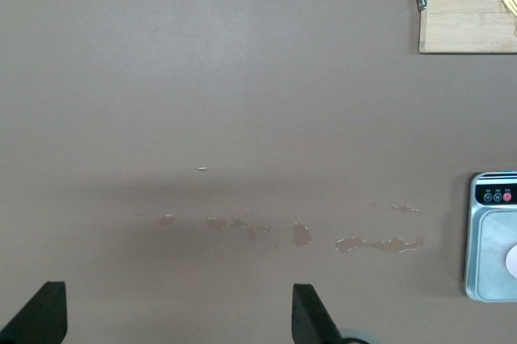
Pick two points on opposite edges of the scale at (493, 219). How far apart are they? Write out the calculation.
Physical size ≈ 19.4 cm
Edge pixels: (492, 173), (492, 301)
Size in pixels = 301 - 173 = 128 px
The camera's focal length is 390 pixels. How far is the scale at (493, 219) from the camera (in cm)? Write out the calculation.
Distance = focal length × physical size / size in pixels = 390 × 19.4 / 128 = 59.1 cm
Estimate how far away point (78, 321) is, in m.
0.60
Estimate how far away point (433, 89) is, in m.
0.56
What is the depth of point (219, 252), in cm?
59.3
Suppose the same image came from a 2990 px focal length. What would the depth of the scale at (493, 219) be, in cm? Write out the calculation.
Distance = focal length × physical size / size in pixels = 2990 × 19.4 / 128 = 453.2 cm
